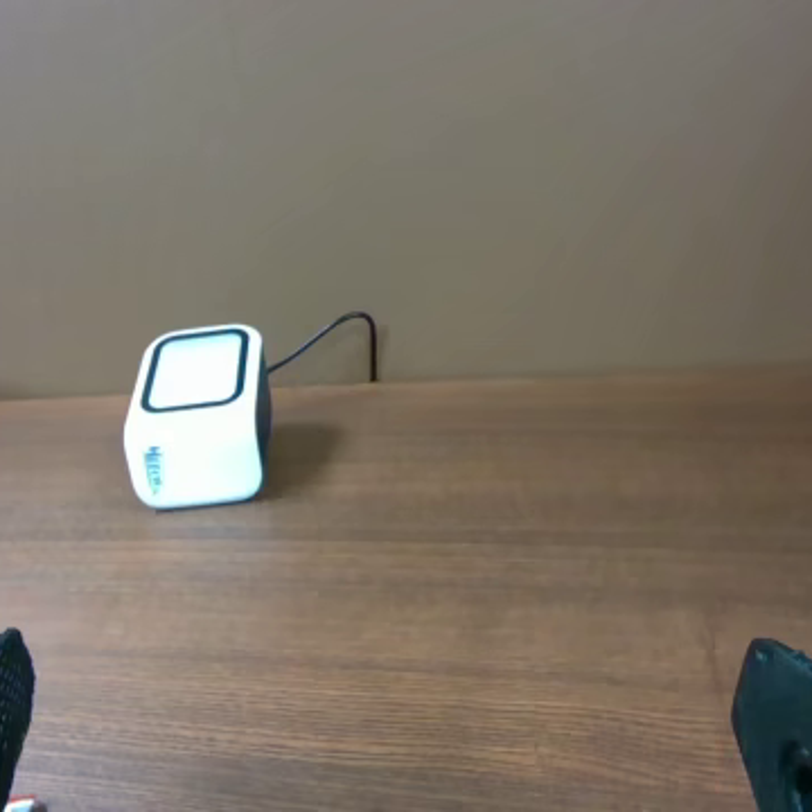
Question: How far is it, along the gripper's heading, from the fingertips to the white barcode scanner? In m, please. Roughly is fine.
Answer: 0.36 m

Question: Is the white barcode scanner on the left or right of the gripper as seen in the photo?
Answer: left

